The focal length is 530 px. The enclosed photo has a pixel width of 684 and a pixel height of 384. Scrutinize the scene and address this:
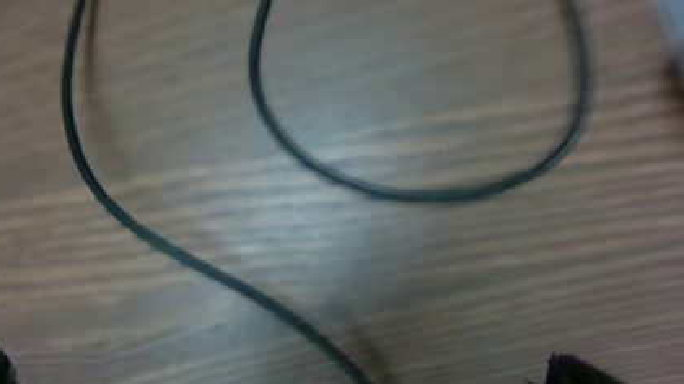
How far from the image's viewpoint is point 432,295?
237 millimetres

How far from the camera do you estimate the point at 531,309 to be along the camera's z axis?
0.24 meters

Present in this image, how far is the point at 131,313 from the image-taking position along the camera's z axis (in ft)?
0.77

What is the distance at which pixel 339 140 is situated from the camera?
0.798 ft

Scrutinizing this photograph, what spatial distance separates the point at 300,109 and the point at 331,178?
3.5 centimetres

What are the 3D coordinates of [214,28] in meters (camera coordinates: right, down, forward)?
(-0.061, -0.078, 0.247)

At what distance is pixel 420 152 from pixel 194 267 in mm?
115

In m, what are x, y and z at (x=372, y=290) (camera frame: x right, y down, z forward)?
(0.013, 0.044, 0.237)

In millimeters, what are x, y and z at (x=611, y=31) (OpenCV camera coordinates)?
(120, -72, 248)

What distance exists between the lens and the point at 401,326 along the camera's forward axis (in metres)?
0.24

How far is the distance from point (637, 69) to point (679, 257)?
0.275 ft

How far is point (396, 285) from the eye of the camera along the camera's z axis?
0.779 ft

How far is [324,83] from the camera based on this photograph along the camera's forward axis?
24.5cm

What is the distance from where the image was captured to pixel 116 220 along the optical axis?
0.24 metres

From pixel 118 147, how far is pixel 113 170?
0.01 meters

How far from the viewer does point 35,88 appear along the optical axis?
0.24 meters

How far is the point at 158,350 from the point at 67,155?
103mm

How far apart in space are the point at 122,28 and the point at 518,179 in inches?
7.80
